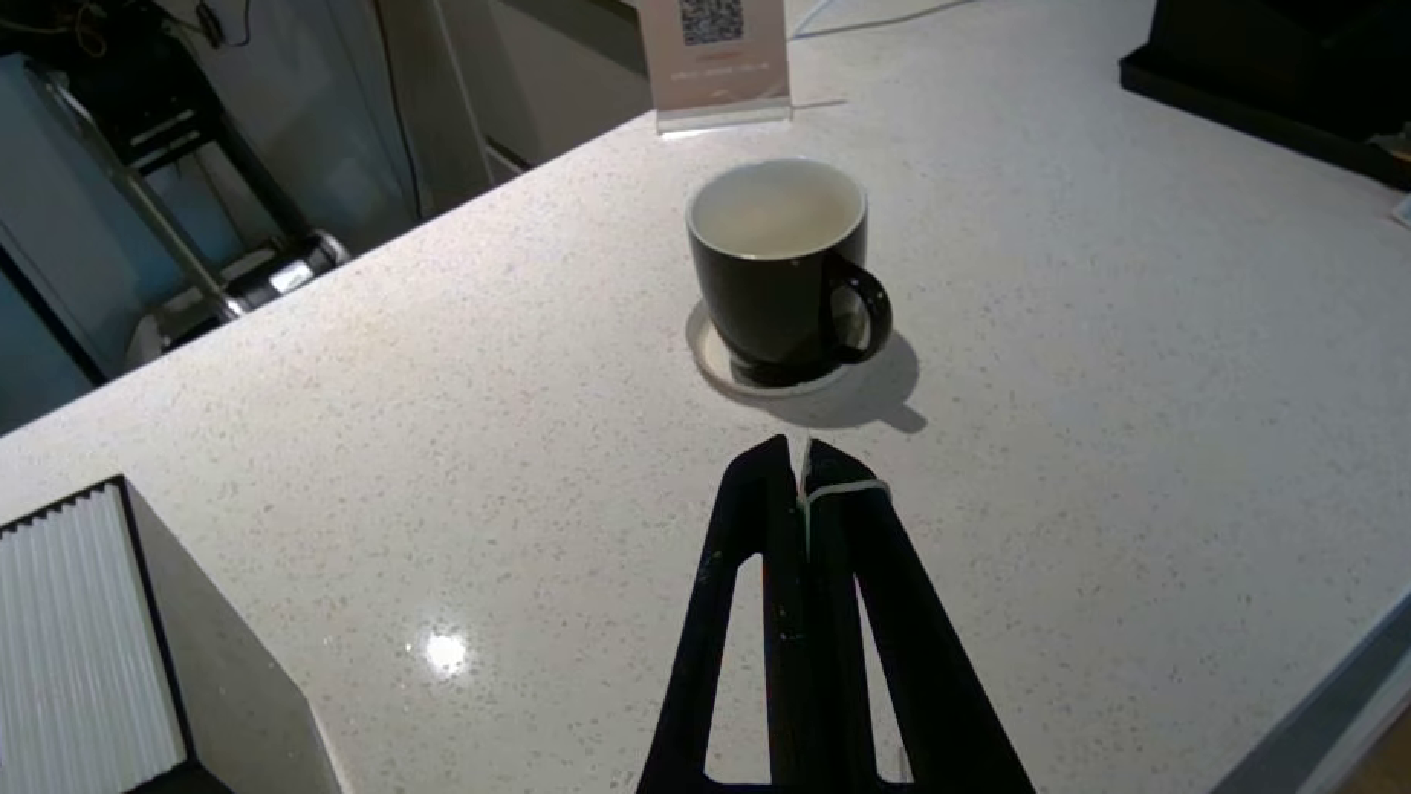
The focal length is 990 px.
Q1. Scanning this photo from bottom to top, which do you reach first, the QR sign or the cup?
A1. The cup

Q2. If you slide a card upward over the picture from the bottom, which of the cup or the QR sign disappears later?
A2. The QR sign

